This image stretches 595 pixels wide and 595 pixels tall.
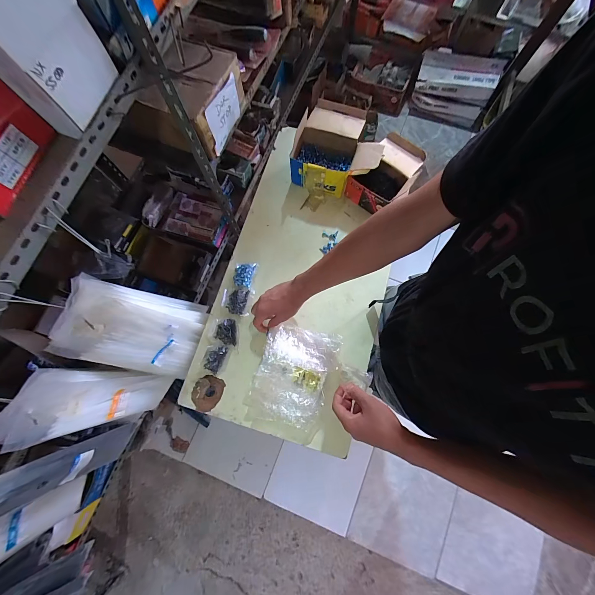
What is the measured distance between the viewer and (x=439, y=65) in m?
1.496

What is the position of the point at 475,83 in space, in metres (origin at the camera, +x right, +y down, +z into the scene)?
(0.986, -1.186, 1.482)

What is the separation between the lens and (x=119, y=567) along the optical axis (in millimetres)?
1157

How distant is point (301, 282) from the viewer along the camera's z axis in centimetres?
52.1

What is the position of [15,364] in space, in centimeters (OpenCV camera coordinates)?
(-80.5, 19.0, 76.4)

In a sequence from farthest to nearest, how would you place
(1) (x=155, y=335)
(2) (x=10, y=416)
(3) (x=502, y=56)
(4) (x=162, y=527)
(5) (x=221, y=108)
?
(3) (x=502, y=56) → (4) (x=162, y=527) → (5) (x=221, y=108) → (1) (x=155, y=335) → (2) (x=10, y=416)

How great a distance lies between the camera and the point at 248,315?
0.650 meters

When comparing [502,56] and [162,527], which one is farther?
[502,56]

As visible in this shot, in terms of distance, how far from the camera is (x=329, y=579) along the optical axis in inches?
45.05

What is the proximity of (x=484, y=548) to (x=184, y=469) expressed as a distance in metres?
1.364

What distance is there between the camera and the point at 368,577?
1.148 m

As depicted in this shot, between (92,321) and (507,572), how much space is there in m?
1.820

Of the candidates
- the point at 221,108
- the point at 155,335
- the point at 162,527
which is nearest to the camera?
the point at 155,335

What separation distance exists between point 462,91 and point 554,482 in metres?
1.961

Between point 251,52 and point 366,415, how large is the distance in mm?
941

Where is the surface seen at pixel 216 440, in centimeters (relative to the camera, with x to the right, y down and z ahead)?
(-38.7, 68.0, 127.2)

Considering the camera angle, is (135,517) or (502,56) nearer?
(135,517)

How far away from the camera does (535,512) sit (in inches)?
11.84

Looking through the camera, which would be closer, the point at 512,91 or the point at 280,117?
the point at 280,117

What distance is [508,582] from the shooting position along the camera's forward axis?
114.2 centimetres

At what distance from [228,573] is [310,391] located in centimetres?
116.1

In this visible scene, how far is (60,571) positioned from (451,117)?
2382 millimetres

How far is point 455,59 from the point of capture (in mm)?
1492
